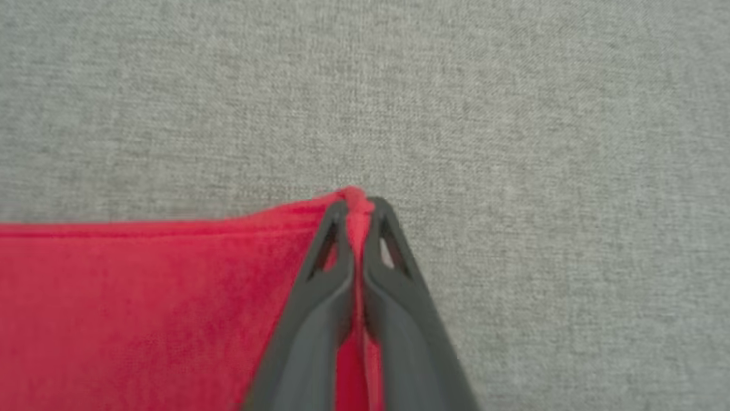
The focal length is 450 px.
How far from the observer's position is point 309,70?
13.2 centimetres

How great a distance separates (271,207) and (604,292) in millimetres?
97

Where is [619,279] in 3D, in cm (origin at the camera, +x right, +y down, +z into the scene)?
(7.3, 2.1, 13.5)

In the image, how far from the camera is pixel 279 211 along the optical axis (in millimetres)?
117

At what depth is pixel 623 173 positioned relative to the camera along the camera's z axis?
144 millimetres

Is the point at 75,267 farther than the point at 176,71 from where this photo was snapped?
No

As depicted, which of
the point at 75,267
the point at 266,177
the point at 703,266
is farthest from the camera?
the point at 703,266

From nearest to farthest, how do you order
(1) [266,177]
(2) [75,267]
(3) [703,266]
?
(2) [75,267] → (1) [266,177] → (3) [703,266]

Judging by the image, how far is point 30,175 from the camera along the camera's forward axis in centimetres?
10.9

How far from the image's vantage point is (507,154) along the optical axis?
0.137 metres

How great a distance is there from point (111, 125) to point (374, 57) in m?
0.078

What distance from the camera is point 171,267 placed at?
104mm

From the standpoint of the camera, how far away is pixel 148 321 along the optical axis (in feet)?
0.328

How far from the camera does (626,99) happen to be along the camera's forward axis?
15.2cm

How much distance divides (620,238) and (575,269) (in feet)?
0.062

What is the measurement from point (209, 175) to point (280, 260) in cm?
3.2

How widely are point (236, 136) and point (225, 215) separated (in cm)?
2.3

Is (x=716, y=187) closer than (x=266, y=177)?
No

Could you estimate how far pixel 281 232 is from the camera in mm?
110

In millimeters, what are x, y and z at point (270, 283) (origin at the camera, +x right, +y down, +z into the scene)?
(-22, 18, 105)

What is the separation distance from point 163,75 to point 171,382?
0.081 m

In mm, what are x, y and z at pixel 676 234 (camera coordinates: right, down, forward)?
(96, 9, 143)

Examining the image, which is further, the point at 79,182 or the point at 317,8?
the point at 317,8
